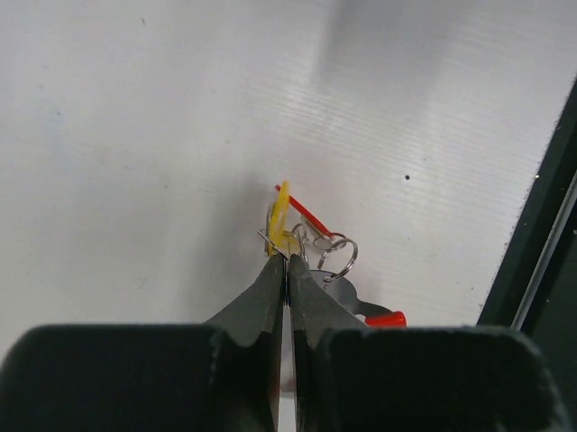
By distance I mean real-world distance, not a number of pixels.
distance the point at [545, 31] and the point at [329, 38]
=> 12.7 cm
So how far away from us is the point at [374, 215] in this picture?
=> 22.5 cm
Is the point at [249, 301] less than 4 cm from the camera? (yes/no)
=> no
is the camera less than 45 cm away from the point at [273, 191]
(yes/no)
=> yes
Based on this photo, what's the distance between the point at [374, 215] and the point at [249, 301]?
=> 14.8 cm
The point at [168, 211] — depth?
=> 22.5 cm
